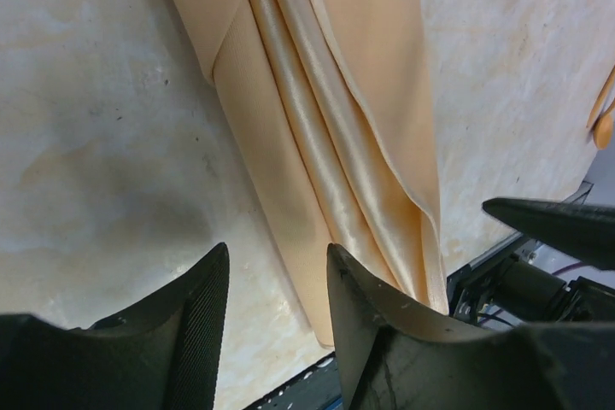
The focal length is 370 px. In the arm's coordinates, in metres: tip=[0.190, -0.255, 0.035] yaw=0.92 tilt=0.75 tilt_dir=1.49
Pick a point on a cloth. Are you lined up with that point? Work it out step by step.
Cloth: at (313, 63)
Going straight down, the gripper lands at: (247, 229)
Error right in the picture ~ 0.012 m
Error up in the picture ~ 0.071 m
Picture right, in the arm's axes = (cos(yaw), sin(yaw)) = (cos(0.92), sin(0.92)) = (0.606, 0.796)
Picture up, in the arm's axes = (-sin(yaw), cos(yaw)) = (-0.796, 0.606)
Move = error right * picture right + error up * picture up = 0.012 * (0.606, 0.796) + 0.071 * (-0.796, 0.606) = (-0.049, 0.053) m
Goal = tip + move = (0.190, -0.255) + (-0.049, 0.053) = (0.141, -0.202) m
Length of the move = sqrt((-0.049)**2 + 0.053**2) = 0.072 m
Lined up (within 0.02 m)? 0.072 >= 0.02, so no
